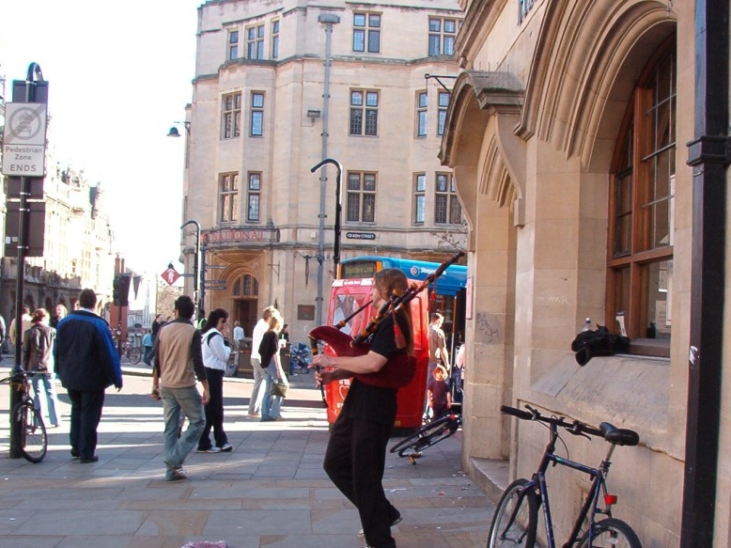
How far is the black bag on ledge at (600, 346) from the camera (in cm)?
590.2
